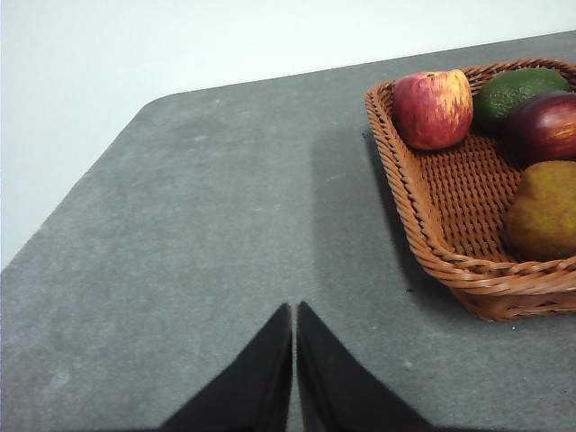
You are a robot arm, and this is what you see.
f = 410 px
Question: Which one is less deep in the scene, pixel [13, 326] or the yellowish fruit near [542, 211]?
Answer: The yellowish fruit near [542, 211].

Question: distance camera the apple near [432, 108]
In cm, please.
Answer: The camera is 35 cm from the apple near [432, 108].

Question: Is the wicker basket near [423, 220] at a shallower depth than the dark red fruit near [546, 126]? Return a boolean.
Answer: True

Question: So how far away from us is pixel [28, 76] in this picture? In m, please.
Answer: Close to 0.70 m.

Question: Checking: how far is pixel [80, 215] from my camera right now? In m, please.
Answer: Depth: 0.42 m.

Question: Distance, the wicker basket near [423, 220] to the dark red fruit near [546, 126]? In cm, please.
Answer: Roughly 15 cm.

